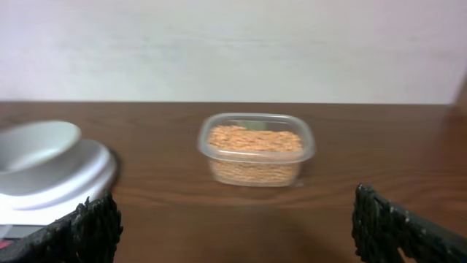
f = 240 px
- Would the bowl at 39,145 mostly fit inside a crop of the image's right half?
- No
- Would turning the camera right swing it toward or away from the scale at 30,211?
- Away from
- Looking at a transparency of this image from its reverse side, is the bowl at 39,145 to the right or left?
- Right
